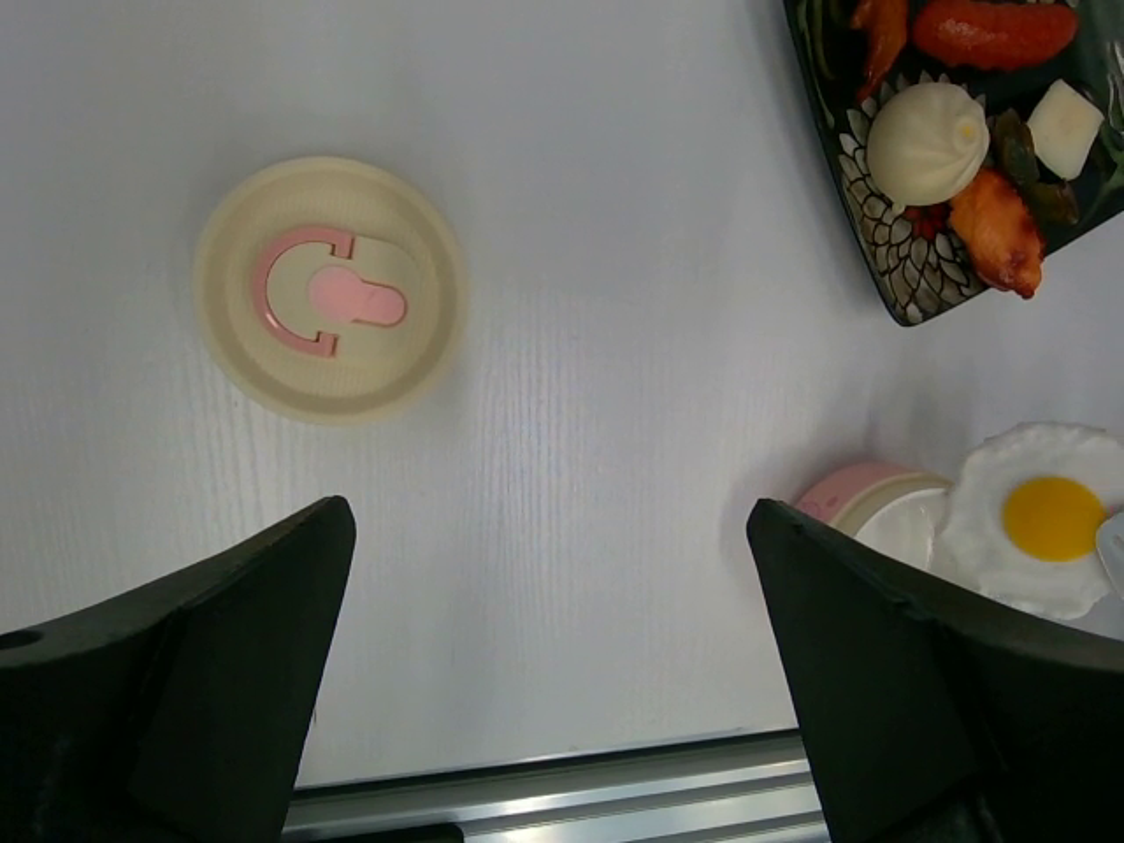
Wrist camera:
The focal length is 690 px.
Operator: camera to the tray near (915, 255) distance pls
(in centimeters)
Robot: 36.6 centimeters
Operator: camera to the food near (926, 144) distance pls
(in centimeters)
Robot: 32.7 centimeters
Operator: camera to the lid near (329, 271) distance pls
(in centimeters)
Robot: 29.3 centimeters
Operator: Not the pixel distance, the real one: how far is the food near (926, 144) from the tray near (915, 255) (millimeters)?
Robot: 60 millimeters
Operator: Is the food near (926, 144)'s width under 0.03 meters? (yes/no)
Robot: No
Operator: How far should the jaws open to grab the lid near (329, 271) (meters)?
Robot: 0.112 meters
